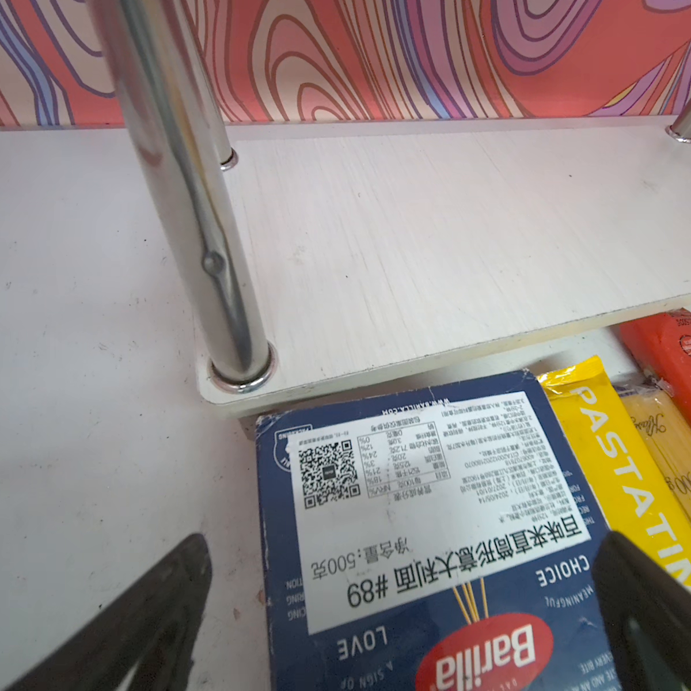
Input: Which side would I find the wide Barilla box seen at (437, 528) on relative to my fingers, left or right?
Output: right
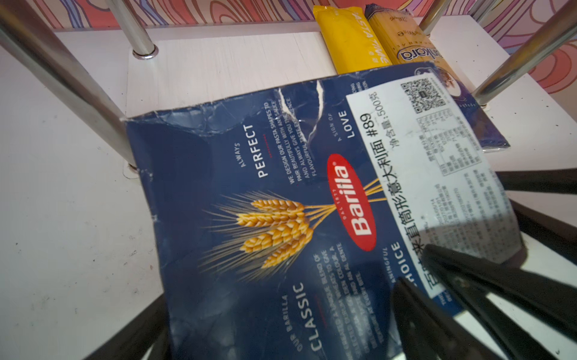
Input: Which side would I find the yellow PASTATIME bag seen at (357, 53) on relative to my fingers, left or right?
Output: right
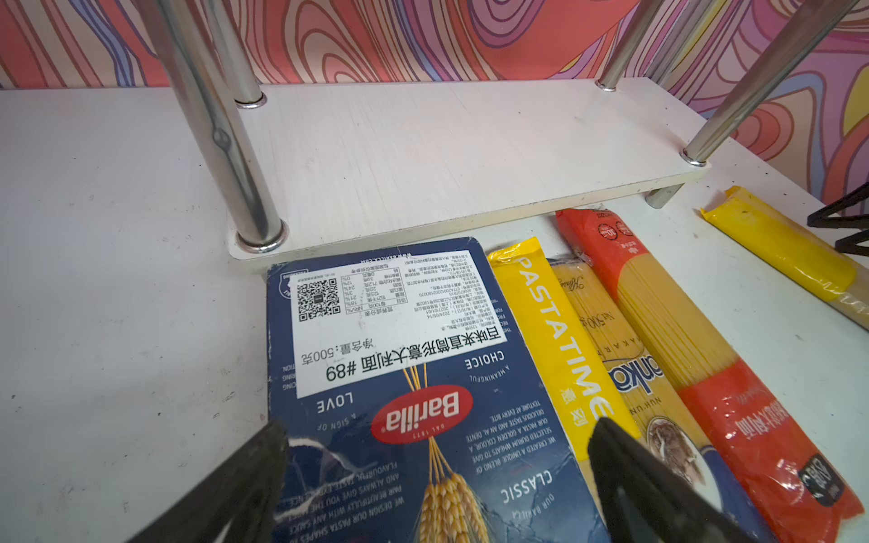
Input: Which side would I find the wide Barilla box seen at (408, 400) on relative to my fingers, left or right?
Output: left
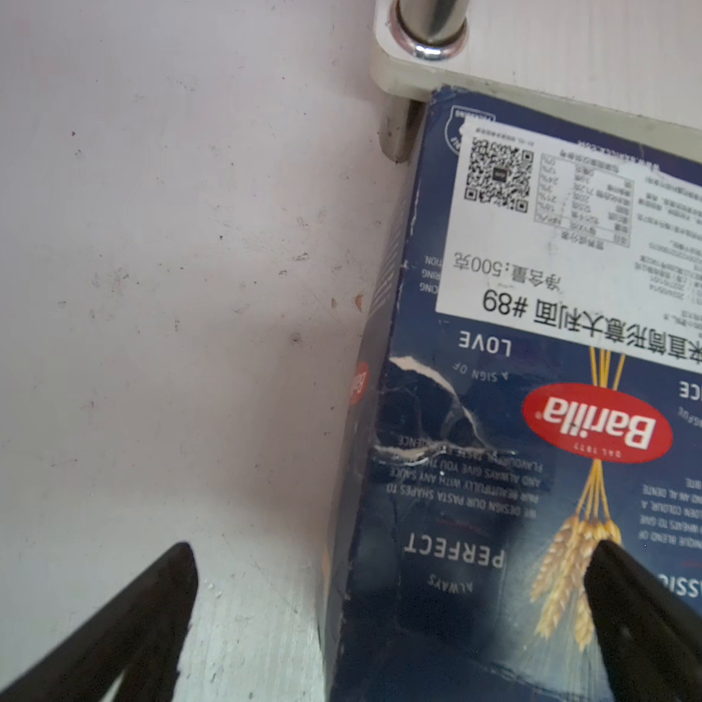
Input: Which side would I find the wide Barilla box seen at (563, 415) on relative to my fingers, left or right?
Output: right
